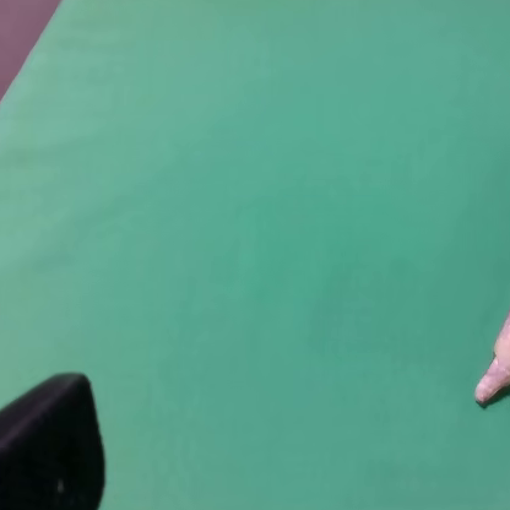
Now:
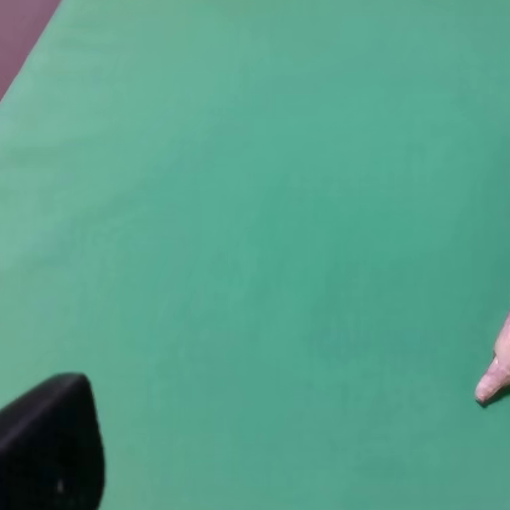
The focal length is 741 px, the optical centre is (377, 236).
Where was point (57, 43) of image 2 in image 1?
[56, 43]
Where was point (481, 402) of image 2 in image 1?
[480, 403]
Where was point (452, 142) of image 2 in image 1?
[452, 142]
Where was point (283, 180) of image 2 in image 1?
[283, 181]
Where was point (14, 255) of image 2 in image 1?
[13, 255]
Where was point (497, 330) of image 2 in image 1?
[496, 331]
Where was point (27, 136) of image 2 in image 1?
[27, 136]
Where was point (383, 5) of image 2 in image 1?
[382, 5]
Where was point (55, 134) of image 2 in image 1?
[55, 134]
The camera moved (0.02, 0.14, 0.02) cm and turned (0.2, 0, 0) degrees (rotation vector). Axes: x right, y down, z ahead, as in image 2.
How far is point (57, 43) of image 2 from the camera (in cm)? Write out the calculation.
Same point in image 1: (56, 43)
Lens distortion: small
With the camera's turn undone = (56, 43) rotated by (-0.2, 0, 0) degrees = (56, 46)
Shift in y = 46 - 43 = 3 px, too small to triangulate
Depth by eye ≈ 45.0 cm
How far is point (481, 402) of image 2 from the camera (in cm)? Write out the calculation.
Same point in image 1: (480, 403)
Lens distortion: small
With the camera's turn undone = (480, 403) rotated by (-0.2, 0, 0) degrees = (480, 406)
Shift in y = 406 - 402 = 4 px, too small to triangulate
Depth by eye ≈ 35.1 cm
